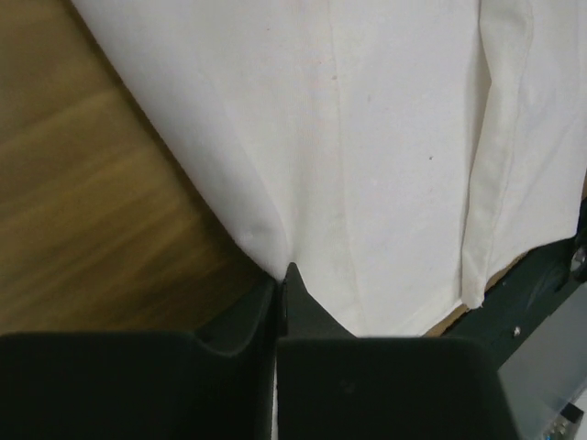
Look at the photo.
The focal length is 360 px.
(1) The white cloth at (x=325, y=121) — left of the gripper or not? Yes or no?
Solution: no
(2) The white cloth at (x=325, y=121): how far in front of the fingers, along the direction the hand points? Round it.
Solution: That'd be 3 cm.
